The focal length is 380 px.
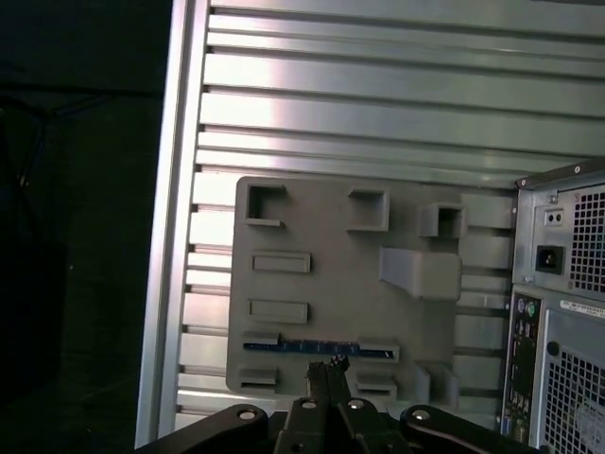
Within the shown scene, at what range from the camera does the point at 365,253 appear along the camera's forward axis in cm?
35.9

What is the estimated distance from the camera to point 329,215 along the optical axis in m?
0.360

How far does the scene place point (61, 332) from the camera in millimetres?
1155

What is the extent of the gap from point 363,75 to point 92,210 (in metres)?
1.065

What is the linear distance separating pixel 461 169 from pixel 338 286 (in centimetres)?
16.6

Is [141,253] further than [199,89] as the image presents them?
Yes

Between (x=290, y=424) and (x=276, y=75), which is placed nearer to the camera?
(x=290, y=424)

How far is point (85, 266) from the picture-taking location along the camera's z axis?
3.797ft

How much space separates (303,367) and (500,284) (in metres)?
0.208

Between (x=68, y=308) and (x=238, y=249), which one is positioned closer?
(x=238, y=249)

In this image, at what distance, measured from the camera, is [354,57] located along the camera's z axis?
0.370 metres

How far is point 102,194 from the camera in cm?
115.6

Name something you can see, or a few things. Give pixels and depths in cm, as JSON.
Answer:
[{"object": "grey fixture", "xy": [340, 303], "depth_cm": 35.9}, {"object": "floor", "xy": [77, 237], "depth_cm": 115.8}]

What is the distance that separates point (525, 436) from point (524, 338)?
0.267 ft

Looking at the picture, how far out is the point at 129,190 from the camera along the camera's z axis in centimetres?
115.2

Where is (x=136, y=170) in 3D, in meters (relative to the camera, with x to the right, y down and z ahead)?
(-0.508, -0.190, 1.151)

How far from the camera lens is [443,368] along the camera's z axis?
345mm

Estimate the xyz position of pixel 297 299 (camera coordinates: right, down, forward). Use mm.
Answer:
(-4, 64, 358)
